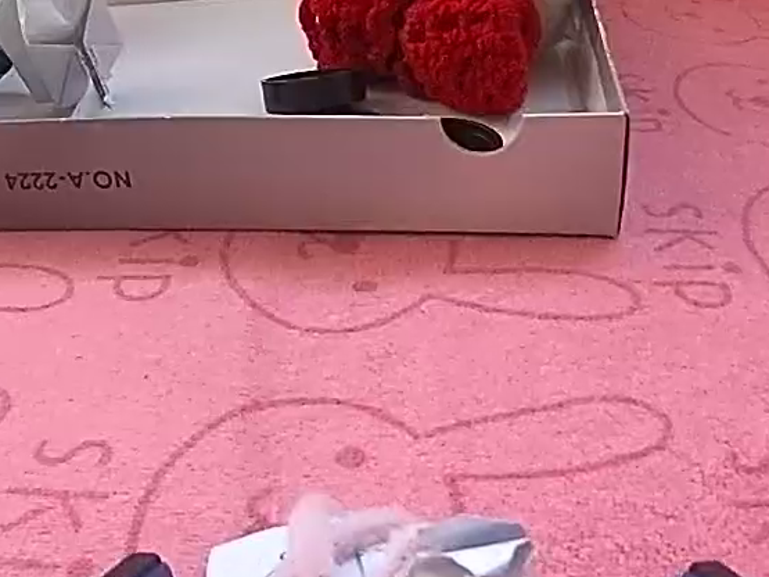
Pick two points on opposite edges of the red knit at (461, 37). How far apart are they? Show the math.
Physical size ≈ 4.2 cm
Edges: (403, 22), (532, 57)
Size in pixels = √((532 − 403)² + (57 − 22)²) = 134 px
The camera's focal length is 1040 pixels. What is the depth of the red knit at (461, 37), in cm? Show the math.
Distance = focal length × physical size / size in pixels = 1040 × 4.2 / 134 = 32.6 cm
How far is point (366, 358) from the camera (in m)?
0.23
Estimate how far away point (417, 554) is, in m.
0.15
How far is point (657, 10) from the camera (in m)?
0.44
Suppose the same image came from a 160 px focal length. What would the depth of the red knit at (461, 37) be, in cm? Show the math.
Distance = focal length × physical size / size in pixels = 160 × 4.2 / 134 = 5.0 cm
